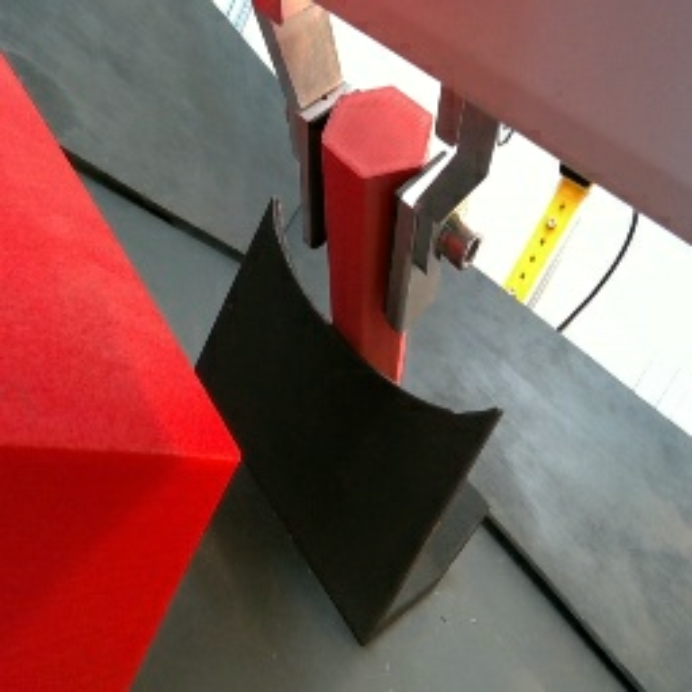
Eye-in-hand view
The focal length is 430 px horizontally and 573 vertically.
Question: Distance from camera to the surface at (450,466): does it exceed 28 cm? True or false?
Answer: false

Question: Distance from camera to the surface at (47,95): does it exceed 70 cm? True or false?
Answer: false

Question: Distance from camera to the surface at (520,347): does it exceed 30 cm? True or false?
Answer: true

Question: Distance from camera to the surface at (293,236): does it exceed 30 cm? True or false?
Answer: true

Question: Distance from camera to the surface at (258,566): does it exceed 32 cm? True or false?
Answer: false

